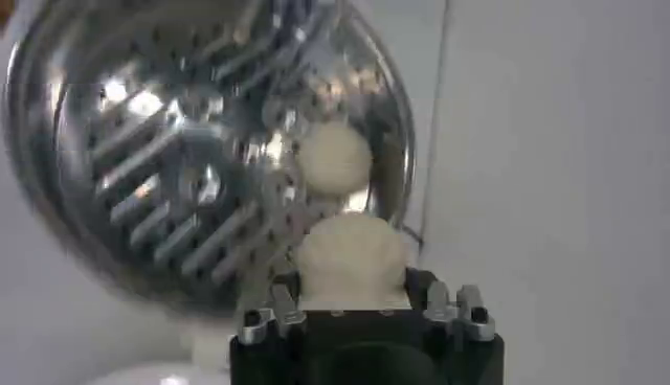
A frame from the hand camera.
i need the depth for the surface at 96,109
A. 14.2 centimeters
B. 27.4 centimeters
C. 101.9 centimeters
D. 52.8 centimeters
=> B
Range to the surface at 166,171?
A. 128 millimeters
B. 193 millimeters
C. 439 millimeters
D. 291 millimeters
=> D
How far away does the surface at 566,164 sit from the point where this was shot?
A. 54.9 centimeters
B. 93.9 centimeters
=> A
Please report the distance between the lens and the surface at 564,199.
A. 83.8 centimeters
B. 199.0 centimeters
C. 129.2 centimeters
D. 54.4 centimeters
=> D
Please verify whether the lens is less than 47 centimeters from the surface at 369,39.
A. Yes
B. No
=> A
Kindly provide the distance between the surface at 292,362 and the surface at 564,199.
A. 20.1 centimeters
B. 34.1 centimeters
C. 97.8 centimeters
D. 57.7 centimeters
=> D
